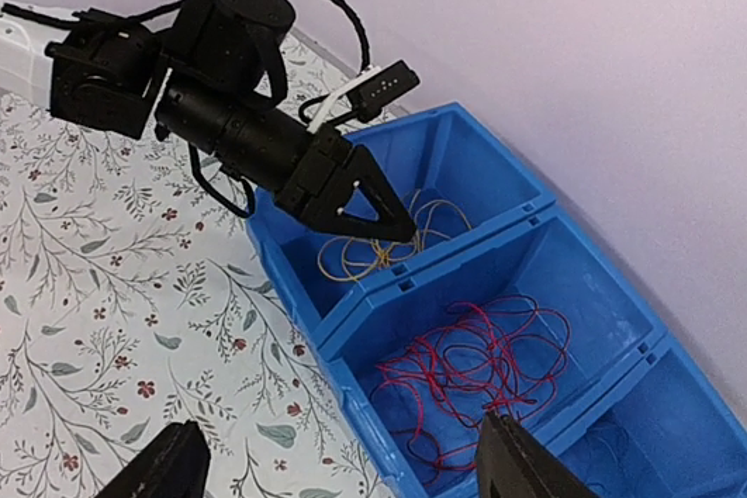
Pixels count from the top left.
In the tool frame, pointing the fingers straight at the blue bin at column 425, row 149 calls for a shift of 9.5 centimeters right and 7.2 centimeters down.
